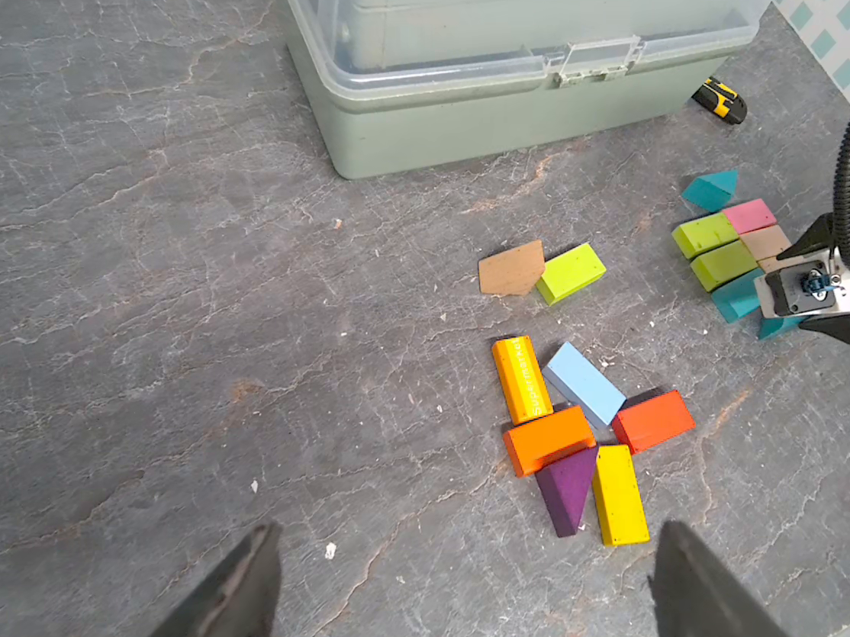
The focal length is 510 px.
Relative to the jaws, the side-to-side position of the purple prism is 2.5 in right.
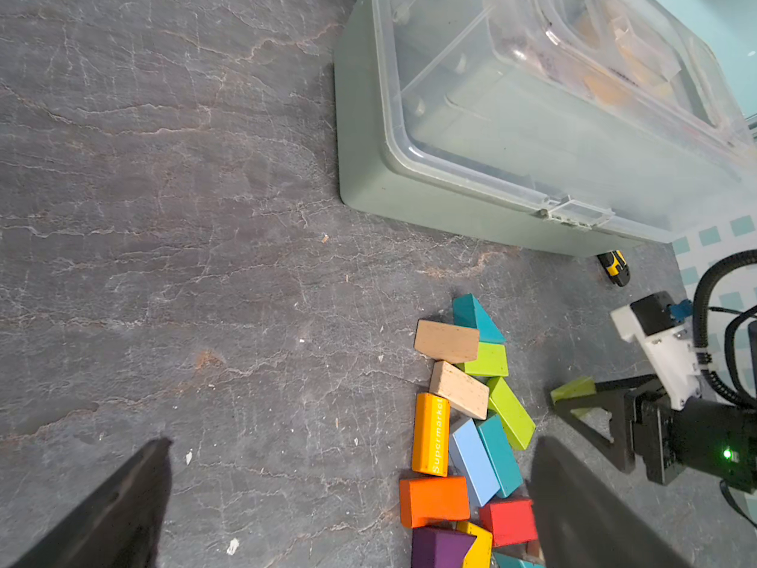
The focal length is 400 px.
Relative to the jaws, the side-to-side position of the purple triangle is 2.6 in right.
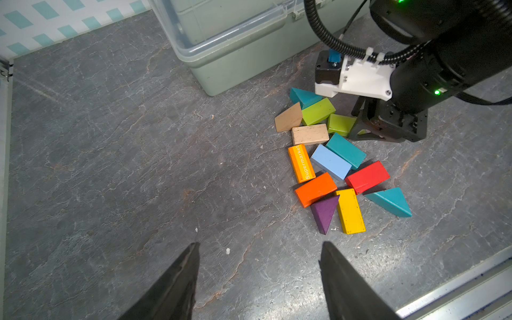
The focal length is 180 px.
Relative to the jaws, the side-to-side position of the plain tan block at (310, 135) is 3.6 in right.
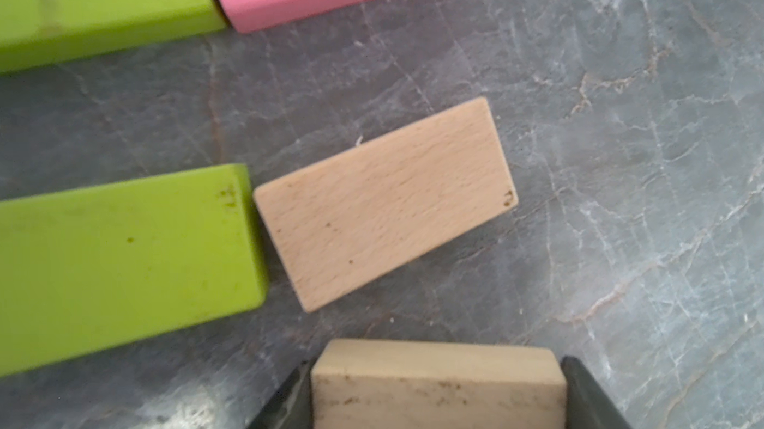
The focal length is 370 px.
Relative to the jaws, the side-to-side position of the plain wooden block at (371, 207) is 0.6 in left.
